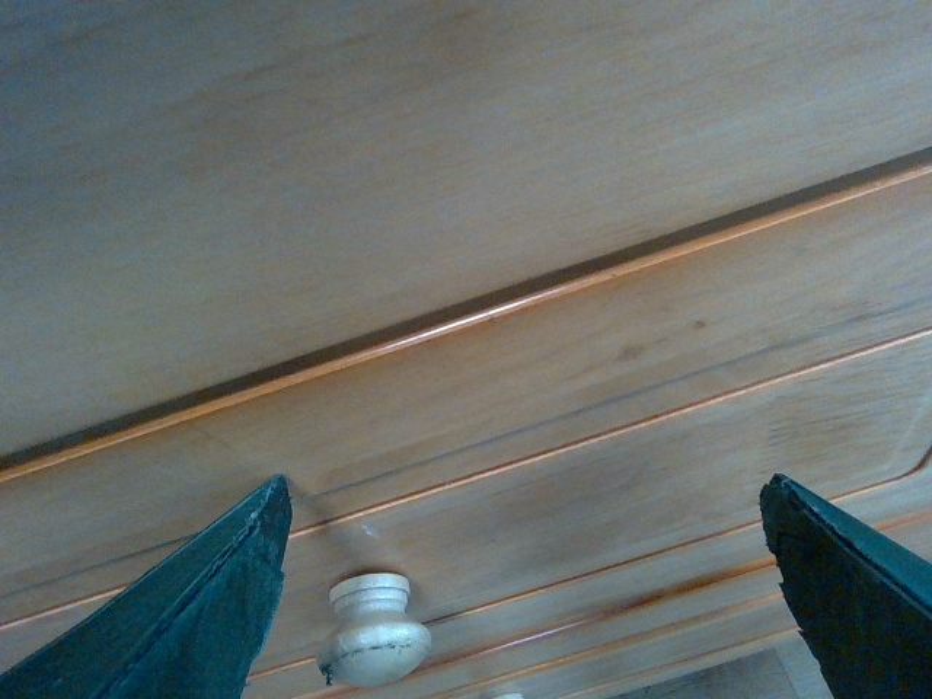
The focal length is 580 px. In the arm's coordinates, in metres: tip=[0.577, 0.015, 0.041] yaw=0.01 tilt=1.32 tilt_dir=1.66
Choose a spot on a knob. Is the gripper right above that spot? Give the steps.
Knob: at (376, 629)
Going straight down, the gripper lands at: (512, 486)
Error right in the picture: about -0.039 m
Error up in the picture: about -0.009 m
Picture right, in the arm's axes = (cos(yaw), sin(yaw)) = (cos(0.01), sin(0.01)) = (1.000, 0.010)
Picture up, in the arm's axes = (-sin(yaw), cos(yaw)) = (-0.010, 1.000)
Move = error right * picture right + error up * picture up = -0.039 * (1.000, 0.010) + (-0.009) * (-0.010, 1.000) = (-0.039, -0.009) m
Target = tip + move = (0.577, 0.015) + (-0.039, -0.009) = (0.538, 0.006) m
Length of the move = sqrt((-0.039)^2 + (-0.009)^2) = 0.040 m
Lined up (within 0.02 m)? 0.040 >= 0.02, so no
